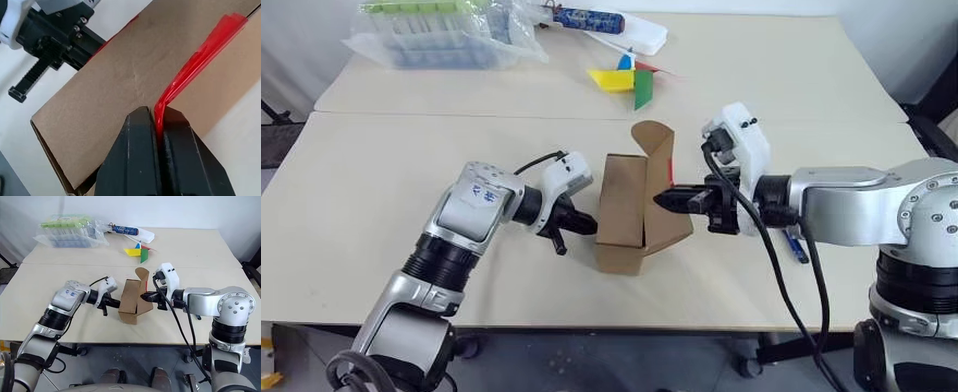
### Could you tell me how far apart the red tape seen at (196, 66) and pixel (78, 48) really are? Round it. Answer in a sentence.
They're about 13 centimetres apart.

### How far is pixel (76, 80) away from pixel (137, 111)? Round it. Answer in a sentence.
My estimate is 6 centimetres.

### Check: the red tape seen at (196, 66) nearer than 10 centimetres to camera? Return a boolean.
true

### What depth does the camera see pixel (78, 48) at? Round it. Tell me briefly.
19 centimetres from the camera.

### How much extra depth does pixel (76, 80) have over pixel (168, 139)? Round it. Tell me briefly.
Close to 7 centimetres.

### the depth at pixel (47, 5)? Round it. Tell me briefly.
16 centimetres, roughly.

### How do pixel (137, 111) and pixel (48, 23) compare, which is closer to the camera? Answer in a sentence.
That's pixel (137, 111).

